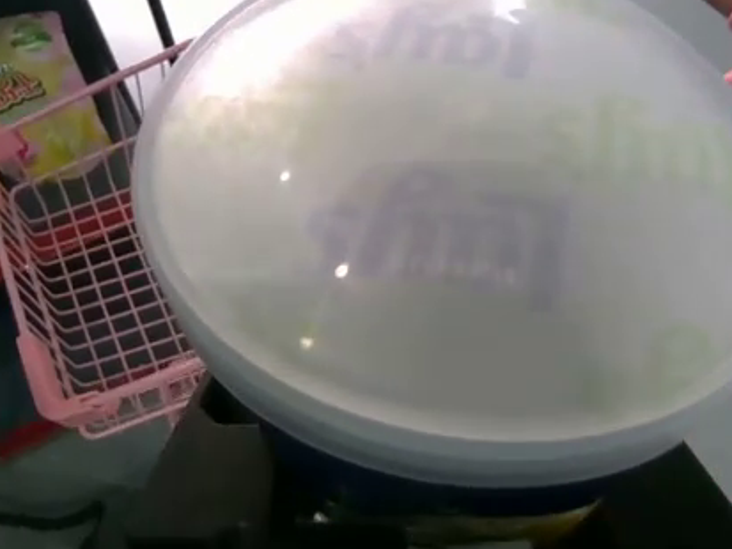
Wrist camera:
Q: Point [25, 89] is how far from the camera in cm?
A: 66.3 cm
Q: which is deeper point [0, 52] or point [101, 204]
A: Point [101, 204]
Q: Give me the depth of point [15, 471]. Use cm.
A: 106.8 cm
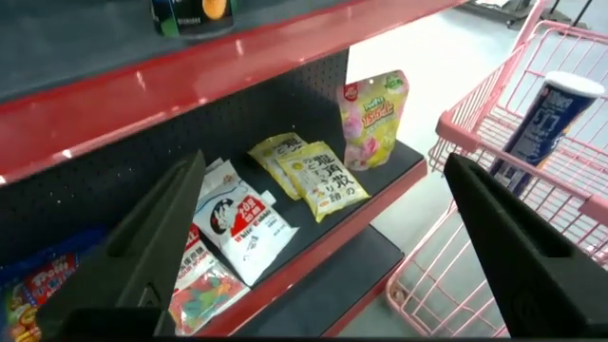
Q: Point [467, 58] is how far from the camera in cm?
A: 223.2 cm
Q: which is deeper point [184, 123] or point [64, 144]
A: Point [184, 123]
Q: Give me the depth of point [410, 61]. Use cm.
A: 216.1 cm
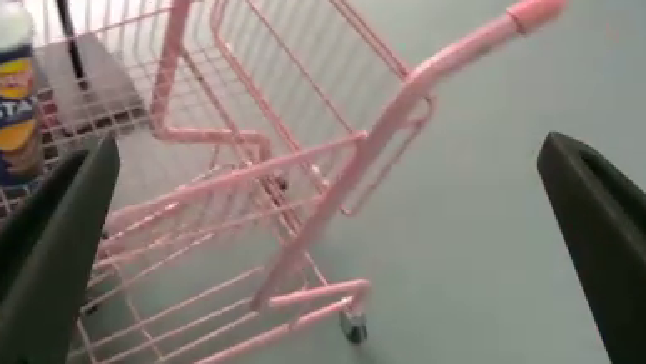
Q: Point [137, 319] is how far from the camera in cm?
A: 103.7 cm
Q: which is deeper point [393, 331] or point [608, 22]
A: Point [608, 22]
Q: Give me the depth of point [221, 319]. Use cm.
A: 111.5 cm
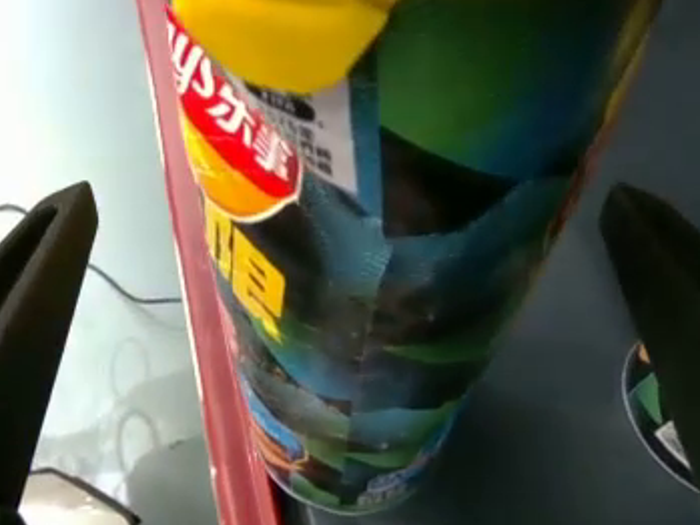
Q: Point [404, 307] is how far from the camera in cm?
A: 9.5 cm
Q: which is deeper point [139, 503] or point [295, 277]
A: Point [139, 503]
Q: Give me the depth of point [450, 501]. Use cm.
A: 22.2 cm
